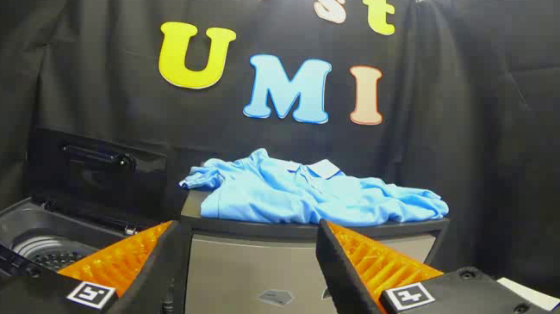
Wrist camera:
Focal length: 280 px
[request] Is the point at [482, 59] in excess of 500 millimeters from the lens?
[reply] Yes.
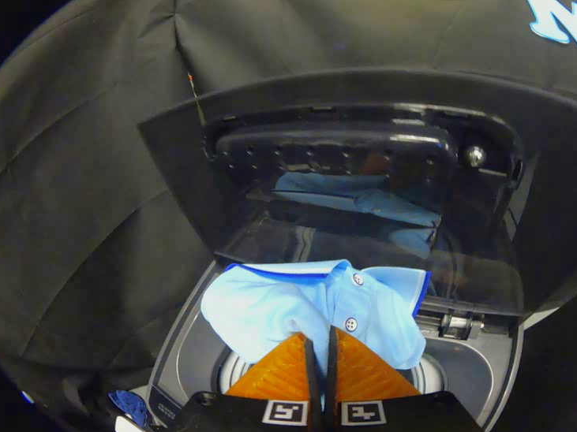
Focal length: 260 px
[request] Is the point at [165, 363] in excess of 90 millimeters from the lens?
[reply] Yes.
